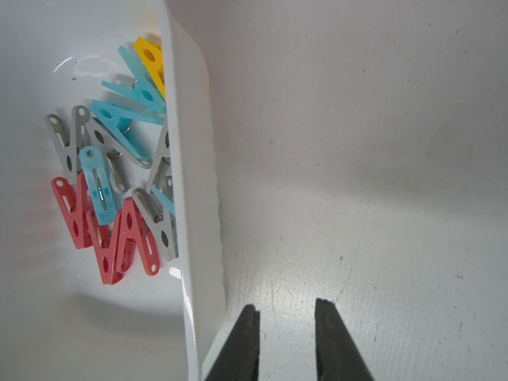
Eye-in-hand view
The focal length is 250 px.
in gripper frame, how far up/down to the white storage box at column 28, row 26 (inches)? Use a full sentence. The TCP, moving up or down in the gripper's frame to center on the white storage box at column 28, row 26, needs to go 3.5 in up.
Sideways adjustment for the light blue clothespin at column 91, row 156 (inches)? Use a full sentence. The lateral shift required before the jaws line up with the light blue clothespin at column 91, row 156 is 4.9 in left.
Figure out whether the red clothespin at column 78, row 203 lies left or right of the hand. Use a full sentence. Measured against the claw, the red clothespin at column 78, row 203 lies left.
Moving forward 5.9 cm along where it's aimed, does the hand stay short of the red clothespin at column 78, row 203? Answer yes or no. yes
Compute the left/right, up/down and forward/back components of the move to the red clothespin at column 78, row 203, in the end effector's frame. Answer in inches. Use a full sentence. Using the gripper's own axes, the move from the fingertips to the red clothespin at column 78, row 203 is 5.5 in left, 0.9 in down and 3.6 in forward.
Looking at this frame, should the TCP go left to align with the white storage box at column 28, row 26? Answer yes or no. yes
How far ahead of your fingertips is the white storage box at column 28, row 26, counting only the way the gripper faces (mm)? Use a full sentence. In the gripper's forward direction, the gap from the tips to the white storage box at column 28, row 26 measures 126 mm.
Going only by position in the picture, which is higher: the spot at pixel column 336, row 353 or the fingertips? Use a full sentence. In the picture, the fingertips appear higher than the spot at pixel column 336, row 353.
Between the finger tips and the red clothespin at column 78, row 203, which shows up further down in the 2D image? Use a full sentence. In the 2D image, the finger tips appear further down.
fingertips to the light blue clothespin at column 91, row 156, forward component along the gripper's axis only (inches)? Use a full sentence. Projected onto the approach axis, the distance from the fingertips to the light blue clothespin at column 91, row 156 comes to 3.9 in.
